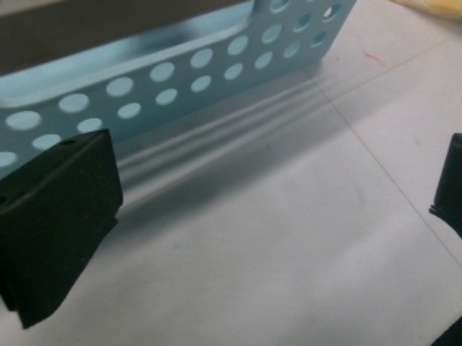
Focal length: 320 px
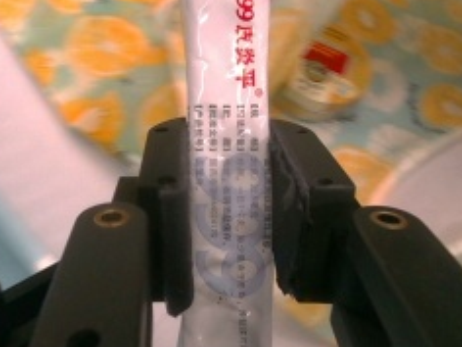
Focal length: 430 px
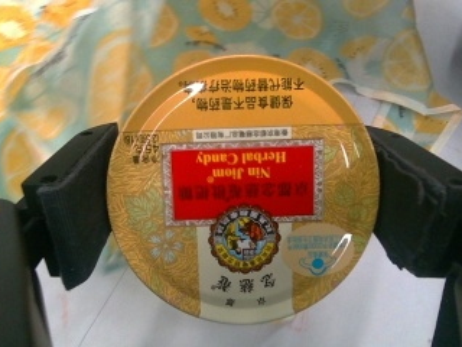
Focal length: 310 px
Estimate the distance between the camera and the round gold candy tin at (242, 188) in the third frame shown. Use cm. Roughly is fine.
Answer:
7 cm
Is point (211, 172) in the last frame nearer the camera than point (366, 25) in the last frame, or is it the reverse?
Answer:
point (211, 172) in the last frame
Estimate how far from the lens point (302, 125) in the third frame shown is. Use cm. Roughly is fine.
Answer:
7 cm
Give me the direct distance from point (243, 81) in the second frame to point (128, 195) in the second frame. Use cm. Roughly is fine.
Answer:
3 cm
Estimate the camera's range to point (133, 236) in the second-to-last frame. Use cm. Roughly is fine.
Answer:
7 cm
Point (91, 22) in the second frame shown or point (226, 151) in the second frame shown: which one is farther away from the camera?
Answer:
point (91, 22) in the second frame shown
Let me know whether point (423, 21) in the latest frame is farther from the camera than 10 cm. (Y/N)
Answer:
Y
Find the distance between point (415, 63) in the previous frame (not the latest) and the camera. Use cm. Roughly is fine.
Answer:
33 cm
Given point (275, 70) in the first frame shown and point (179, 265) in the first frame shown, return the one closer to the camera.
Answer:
point (179, 265) in the first frame shown
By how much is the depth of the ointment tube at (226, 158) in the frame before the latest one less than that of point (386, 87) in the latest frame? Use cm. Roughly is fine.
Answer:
18 cm
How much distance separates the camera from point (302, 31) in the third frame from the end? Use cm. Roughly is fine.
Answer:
13 cm
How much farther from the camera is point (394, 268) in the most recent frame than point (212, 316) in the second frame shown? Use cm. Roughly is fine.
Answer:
14 cm
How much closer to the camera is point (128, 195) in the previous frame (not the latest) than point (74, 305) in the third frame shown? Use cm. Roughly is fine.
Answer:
10 cm
